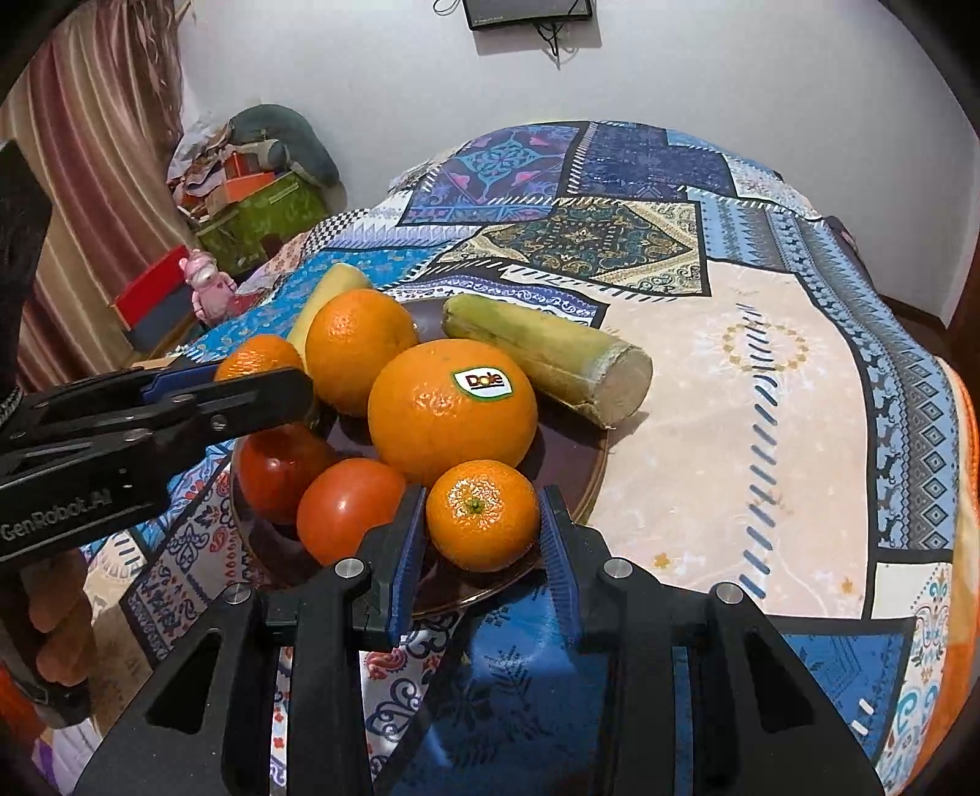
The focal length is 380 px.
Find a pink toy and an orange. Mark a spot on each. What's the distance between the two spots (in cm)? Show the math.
Pink toy: pixel (212, 286), depth: about 75.9 cm
Orange: pixel (447, 405), depth: about 12.7 cm
Difference across the image: about 74.1 cm
Depth difference = 75.9 - 12.7 = 63.2 cm
Distance = sqrt(difference across the image^2 + depth difference^2) = sqrt(74.1^2 + 63.2^2) = 97.4 cm
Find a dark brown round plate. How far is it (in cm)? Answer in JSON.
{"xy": [566, 454], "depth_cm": 15.8}
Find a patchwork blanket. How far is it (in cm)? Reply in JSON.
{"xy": [797, 454], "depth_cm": 12.6}
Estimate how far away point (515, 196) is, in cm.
40.8
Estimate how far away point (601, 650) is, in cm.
6.2
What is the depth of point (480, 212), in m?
0.413
